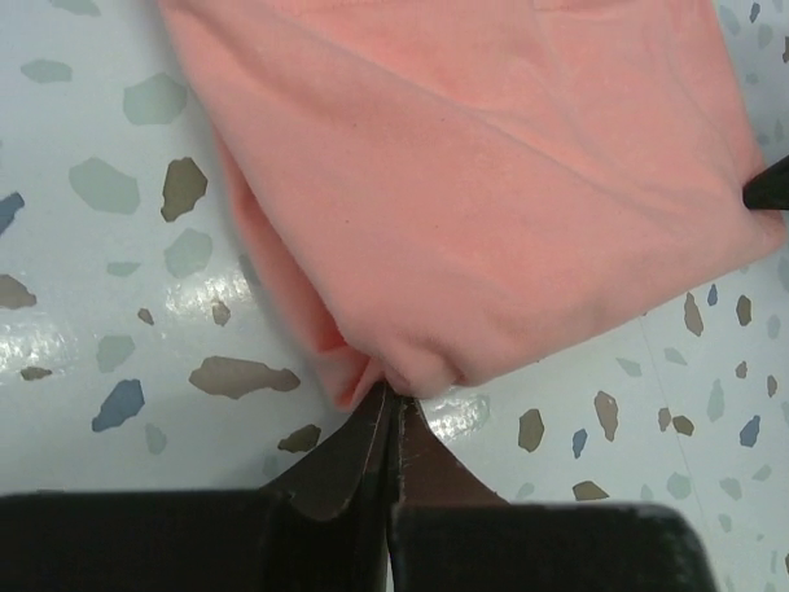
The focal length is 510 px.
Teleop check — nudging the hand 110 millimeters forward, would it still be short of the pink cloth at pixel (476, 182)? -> No
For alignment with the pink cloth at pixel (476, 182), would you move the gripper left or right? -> right
